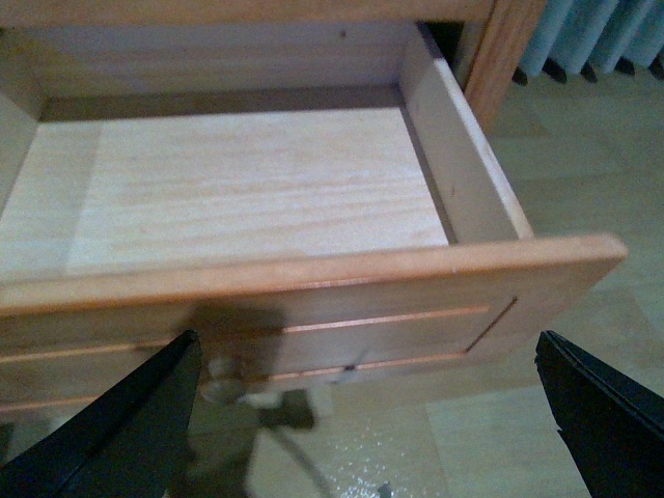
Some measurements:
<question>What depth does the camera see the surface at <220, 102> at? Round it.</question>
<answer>38 centimeters</answer>
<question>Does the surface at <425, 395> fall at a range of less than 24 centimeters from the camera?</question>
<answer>no</answer>
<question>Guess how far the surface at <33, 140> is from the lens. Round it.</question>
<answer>34 centimeters</answer>
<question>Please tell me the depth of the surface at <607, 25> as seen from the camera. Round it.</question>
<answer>92 centimeters</answer>
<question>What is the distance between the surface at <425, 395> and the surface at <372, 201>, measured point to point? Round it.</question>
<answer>36 centimeters</answer>
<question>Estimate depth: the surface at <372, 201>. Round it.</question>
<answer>33 centimeters</answer>
